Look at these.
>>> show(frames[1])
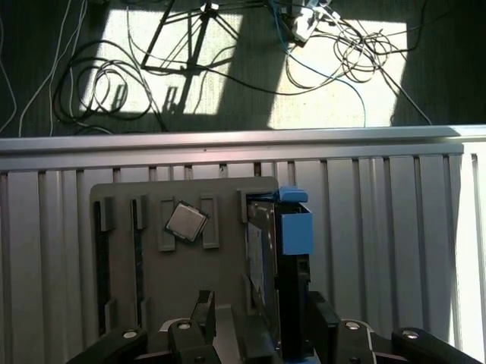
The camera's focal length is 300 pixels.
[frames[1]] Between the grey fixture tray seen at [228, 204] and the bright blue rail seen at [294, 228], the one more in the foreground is the bright blue rail.
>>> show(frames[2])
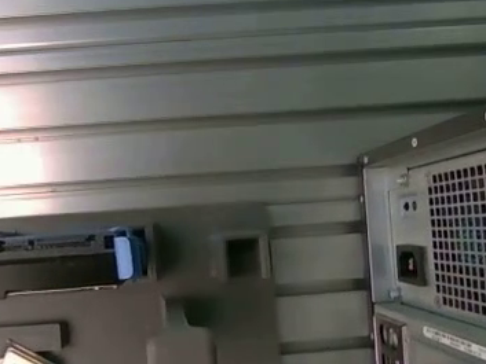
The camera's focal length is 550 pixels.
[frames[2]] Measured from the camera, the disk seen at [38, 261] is 208mm away.
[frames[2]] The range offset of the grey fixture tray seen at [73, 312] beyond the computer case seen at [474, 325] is 65mm.
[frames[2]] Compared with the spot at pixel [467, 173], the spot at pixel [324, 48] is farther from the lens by 106mm.
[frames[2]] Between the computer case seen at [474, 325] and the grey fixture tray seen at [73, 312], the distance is 236mm.
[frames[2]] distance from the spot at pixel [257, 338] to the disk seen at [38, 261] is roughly 198mm
